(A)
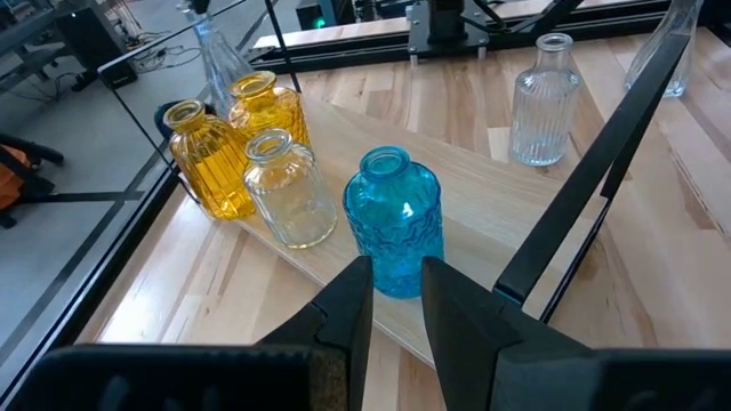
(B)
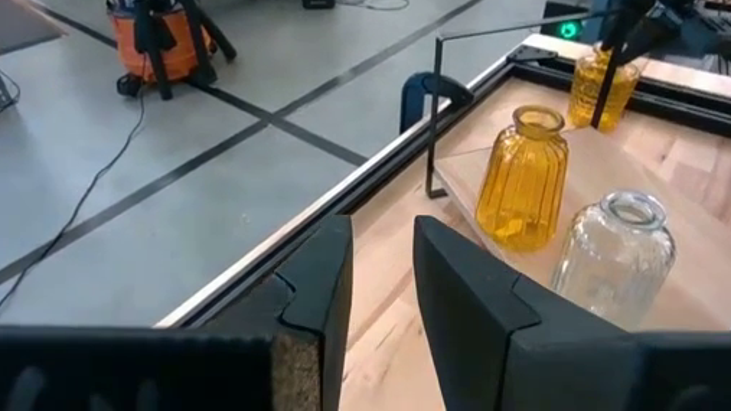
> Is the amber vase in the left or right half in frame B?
Right.
